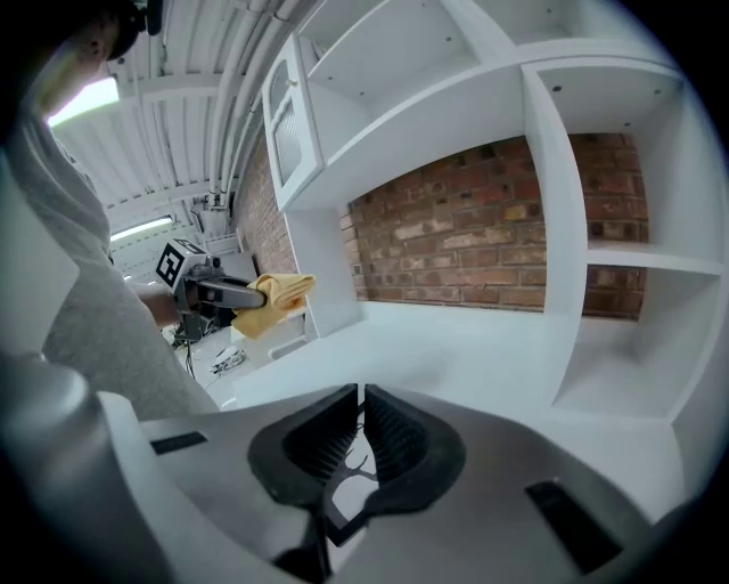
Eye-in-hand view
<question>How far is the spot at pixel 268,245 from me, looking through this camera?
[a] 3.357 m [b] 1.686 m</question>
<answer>[b]</answer>
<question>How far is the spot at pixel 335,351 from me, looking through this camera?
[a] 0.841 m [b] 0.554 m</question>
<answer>[b]</answer>
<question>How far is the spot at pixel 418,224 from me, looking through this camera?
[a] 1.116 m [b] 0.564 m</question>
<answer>[b]</answer>
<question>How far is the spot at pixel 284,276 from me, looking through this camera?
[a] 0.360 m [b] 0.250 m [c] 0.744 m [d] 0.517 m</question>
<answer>[b]</answer>
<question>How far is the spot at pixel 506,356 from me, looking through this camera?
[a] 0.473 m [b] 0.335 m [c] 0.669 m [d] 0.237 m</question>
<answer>[b]</answer>
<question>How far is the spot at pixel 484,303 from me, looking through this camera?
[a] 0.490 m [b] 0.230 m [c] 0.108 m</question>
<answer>[a]</answer>
